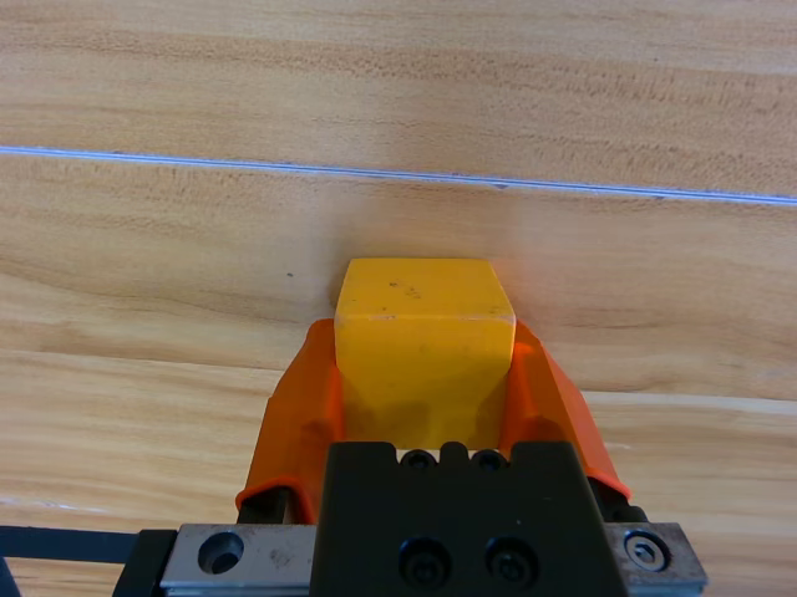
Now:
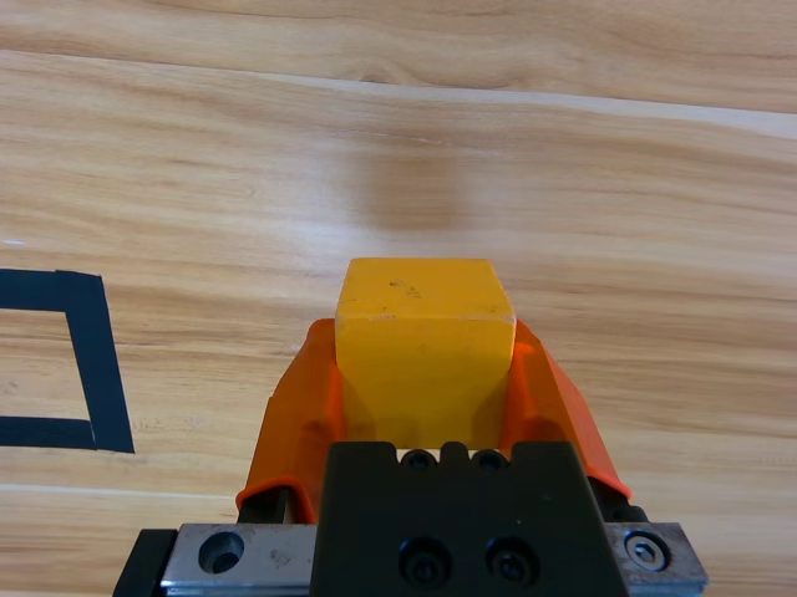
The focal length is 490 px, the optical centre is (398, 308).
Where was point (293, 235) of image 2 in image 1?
hidden
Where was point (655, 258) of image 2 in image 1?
out of view
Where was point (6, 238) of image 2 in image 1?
[87, 505]
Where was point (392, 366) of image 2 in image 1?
moved
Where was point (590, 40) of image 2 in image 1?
[751, 348]
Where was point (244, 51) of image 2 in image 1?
hidden
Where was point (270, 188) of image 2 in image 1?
hidden
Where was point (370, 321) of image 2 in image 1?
moved
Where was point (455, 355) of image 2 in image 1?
moved
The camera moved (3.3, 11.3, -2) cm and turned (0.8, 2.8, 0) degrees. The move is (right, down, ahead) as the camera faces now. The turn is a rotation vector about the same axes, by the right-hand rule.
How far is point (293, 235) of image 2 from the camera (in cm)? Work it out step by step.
In image 1: hidden, so can't triangulate
Depth ≈ 20.8 cm
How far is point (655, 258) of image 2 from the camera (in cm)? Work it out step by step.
In image 1: out of view, so can't triangulate
Depth ≈ 21.4 cm
